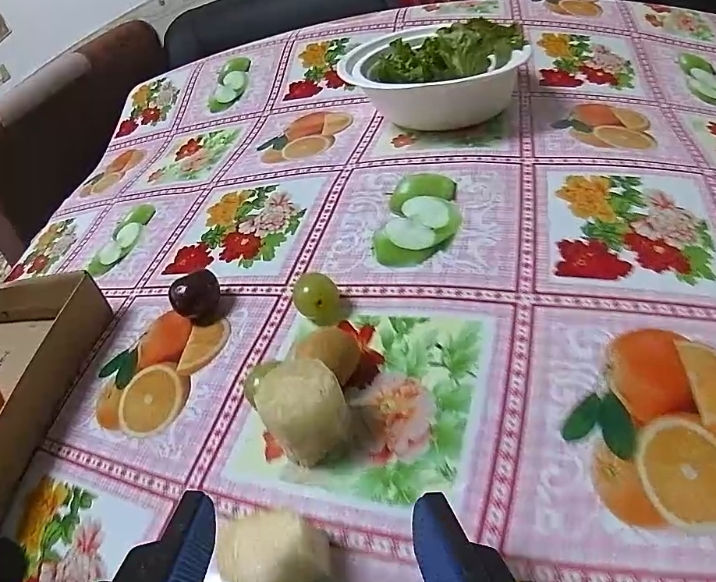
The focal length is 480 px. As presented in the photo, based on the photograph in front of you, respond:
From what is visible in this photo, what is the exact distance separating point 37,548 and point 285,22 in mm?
1540

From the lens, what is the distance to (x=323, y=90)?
44.9 cm

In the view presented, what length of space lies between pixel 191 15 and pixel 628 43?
1.572m

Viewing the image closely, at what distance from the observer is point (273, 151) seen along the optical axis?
1.299 feet

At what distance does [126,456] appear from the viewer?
20.1 cm

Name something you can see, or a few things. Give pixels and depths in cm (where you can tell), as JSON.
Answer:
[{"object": "cardboard tray", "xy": [26, 342]}, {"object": "pale fuzzy fruit", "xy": [275, 556], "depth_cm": 12.6}, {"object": "tablecloth", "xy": [611, 544], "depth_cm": 12.5}]

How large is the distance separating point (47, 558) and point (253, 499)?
113mm

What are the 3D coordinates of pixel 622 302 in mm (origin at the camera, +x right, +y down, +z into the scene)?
(120, 0, 196)

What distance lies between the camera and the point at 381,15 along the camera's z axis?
1.568ft

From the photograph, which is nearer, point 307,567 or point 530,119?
point 307,567

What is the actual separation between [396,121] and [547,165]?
121 millimetres

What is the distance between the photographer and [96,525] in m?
0.174

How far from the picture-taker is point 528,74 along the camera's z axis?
1.272 ft

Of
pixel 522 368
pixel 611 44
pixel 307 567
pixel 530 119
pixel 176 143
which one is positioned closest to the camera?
pixel 307 567

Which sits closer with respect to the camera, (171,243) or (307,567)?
(307,567)

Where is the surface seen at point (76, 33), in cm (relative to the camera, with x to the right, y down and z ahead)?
(-120.1, -123.8, 167.7)

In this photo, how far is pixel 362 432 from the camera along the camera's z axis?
18.2 centimetres

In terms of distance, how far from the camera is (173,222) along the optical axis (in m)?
0.358
